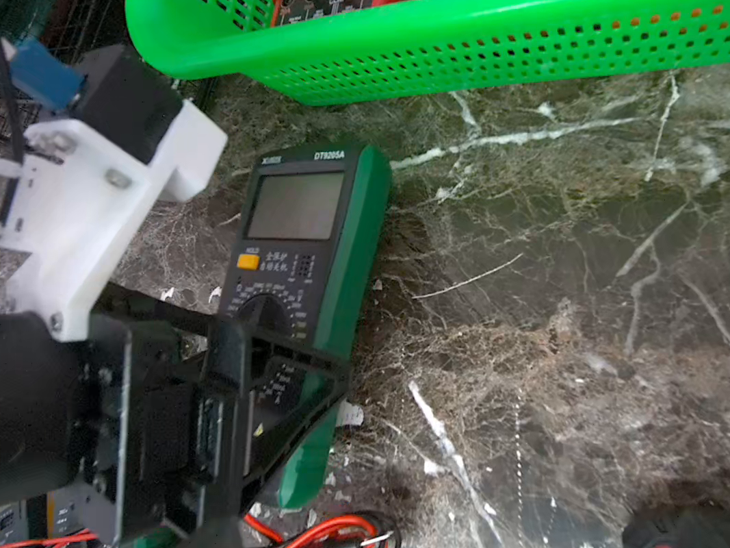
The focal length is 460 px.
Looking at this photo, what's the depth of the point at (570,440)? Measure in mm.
201 mm
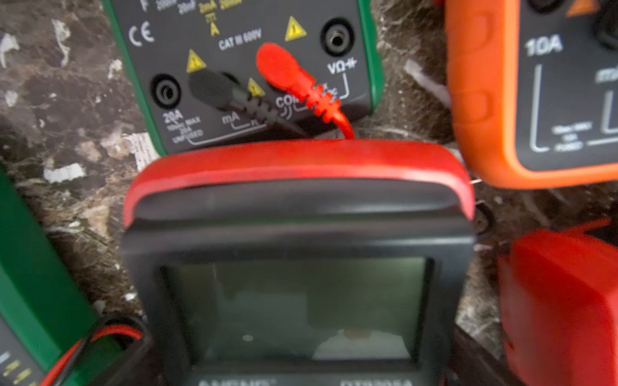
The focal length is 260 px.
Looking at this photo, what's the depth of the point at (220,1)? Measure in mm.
72 mm
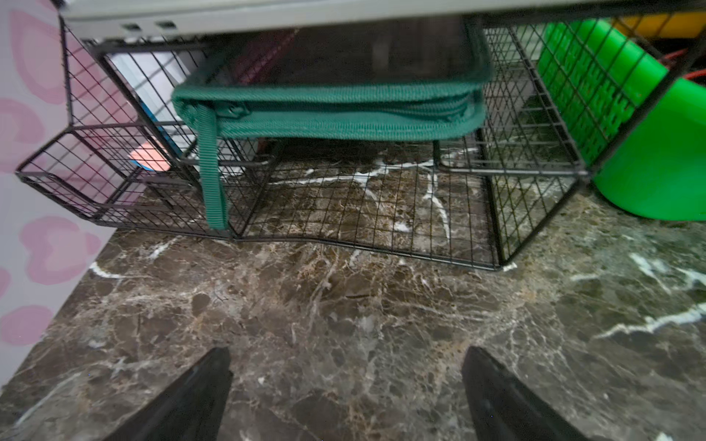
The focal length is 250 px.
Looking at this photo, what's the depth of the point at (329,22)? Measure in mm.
77 mm
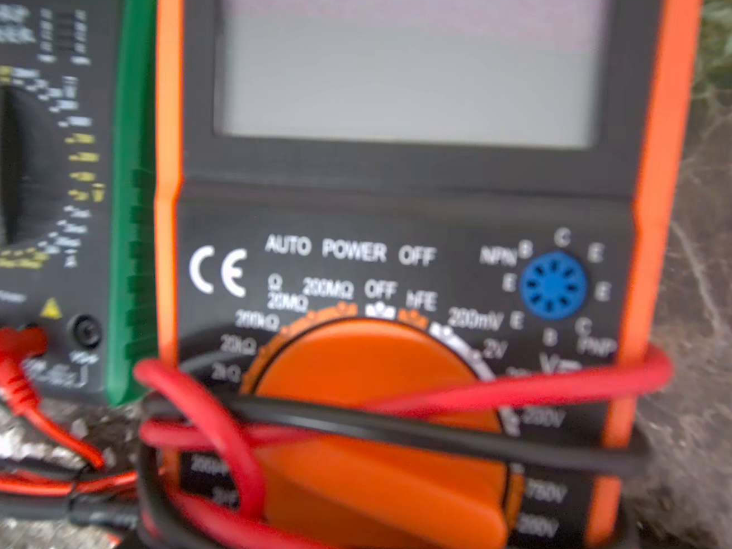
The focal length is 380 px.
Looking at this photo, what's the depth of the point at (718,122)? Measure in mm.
106 mm
